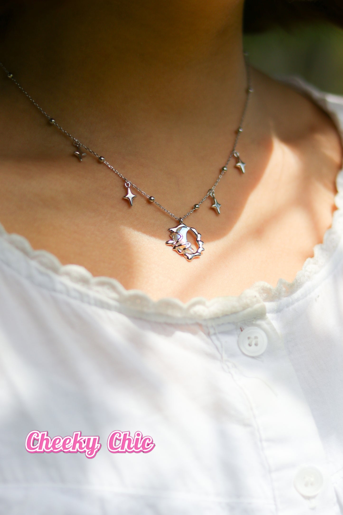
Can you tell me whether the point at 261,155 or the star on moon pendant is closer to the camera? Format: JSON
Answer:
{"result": "star on moon pendant"}
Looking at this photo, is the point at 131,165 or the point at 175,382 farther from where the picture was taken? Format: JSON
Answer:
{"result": "point at 131,165"}
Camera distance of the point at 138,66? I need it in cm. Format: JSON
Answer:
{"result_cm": 26.6}
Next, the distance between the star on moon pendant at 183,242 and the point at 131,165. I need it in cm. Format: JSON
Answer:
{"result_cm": 4.3}
